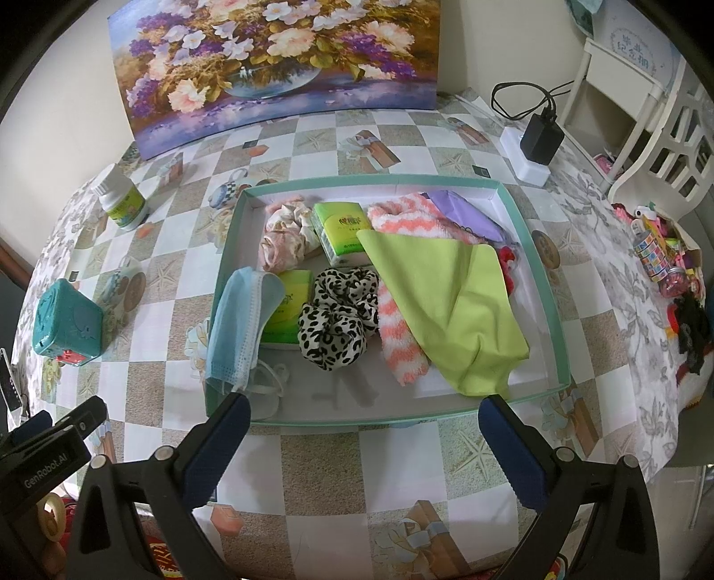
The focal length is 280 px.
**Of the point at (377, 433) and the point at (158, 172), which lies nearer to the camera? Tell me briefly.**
The point at (377, 433).

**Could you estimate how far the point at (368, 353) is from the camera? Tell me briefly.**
217 millimetres, roughly.

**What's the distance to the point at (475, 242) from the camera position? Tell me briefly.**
Around 227 millimetres.

